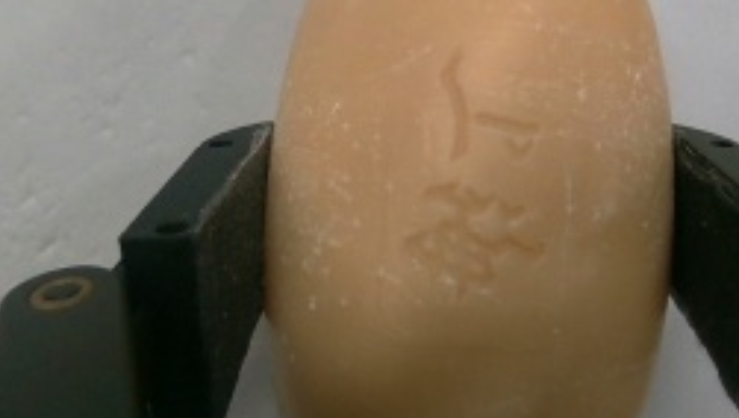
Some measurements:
> Give me the range from the camera to the spot at pixel (516, 416). (Unit: millimetres) Just the number.
81
> how far is the spot at pixel (516, 416) from the spot at pixel (175, 216) in real life
(Unit: millimetres) Just the number.
49
> Estimate the distance that separates the spot at pixel (590, 78) and the spot at pixel (201, 325). (Unit: millimetres) Just the number.
59
